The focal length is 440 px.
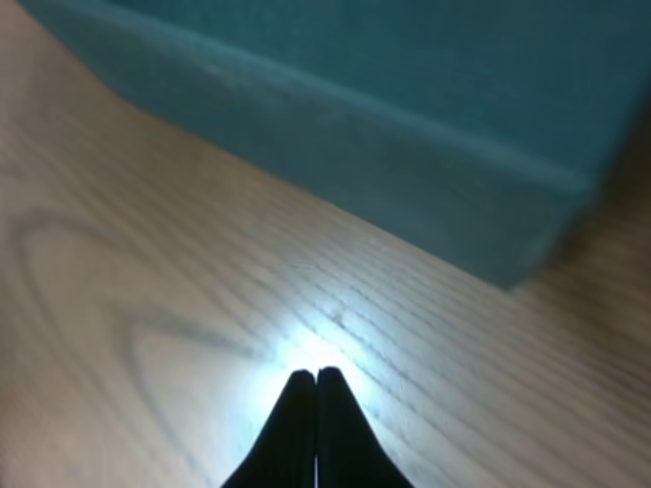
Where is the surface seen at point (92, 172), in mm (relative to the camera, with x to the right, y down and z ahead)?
(-136, -42, 251)

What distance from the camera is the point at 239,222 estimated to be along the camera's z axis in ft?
0.675

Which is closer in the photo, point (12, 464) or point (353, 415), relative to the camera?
point (353, 415)

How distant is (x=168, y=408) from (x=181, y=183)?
115 mm

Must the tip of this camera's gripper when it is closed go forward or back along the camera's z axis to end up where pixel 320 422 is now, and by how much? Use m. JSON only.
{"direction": "back", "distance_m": 0.023}

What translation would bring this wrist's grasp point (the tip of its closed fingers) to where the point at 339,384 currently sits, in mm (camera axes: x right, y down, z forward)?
(6, -8, -11)

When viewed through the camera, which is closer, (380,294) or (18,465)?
(380,294)

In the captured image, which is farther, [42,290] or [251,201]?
[42,290]

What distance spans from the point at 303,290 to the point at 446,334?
0.062m

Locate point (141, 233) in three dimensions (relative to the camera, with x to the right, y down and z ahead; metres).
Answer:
(-0.099, -0.005, 0.232)

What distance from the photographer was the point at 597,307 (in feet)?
0.476

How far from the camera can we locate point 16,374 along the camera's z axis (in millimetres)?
276

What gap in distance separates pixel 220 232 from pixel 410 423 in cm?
11.9

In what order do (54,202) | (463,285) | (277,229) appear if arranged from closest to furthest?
(463,285), (277,229), (54,202)

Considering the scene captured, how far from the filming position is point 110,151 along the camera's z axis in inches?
9.64

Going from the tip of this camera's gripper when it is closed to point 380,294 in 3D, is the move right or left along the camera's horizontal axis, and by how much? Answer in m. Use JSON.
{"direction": "right", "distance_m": 0.025}

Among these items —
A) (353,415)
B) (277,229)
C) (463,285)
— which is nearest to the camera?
(353,415)

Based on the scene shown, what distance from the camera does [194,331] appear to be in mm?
215

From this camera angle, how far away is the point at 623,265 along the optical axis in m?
0.142

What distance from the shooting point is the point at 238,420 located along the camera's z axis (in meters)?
0.203

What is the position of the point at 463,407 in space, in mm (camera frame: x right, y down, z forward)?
(50, 59, 161)

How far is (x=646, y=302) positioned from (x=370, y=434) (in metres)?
0.119

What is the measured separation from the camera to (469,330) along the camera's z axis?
0.529ft

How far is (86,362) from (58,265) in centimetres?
6.2

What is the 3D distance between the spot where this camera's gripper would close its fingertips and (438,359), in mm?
85

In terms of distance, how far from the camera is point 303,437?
66mm
